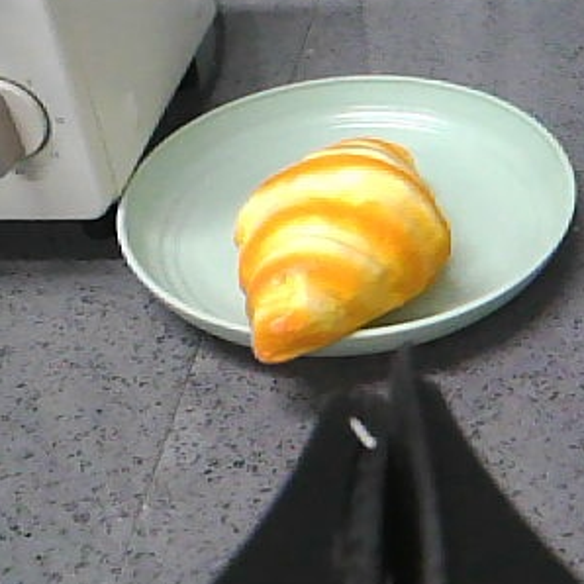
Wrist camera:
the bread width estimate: 8 centimeters
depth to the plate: 45 centimeters
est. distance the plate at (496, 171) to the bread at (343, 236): 13 centimeters
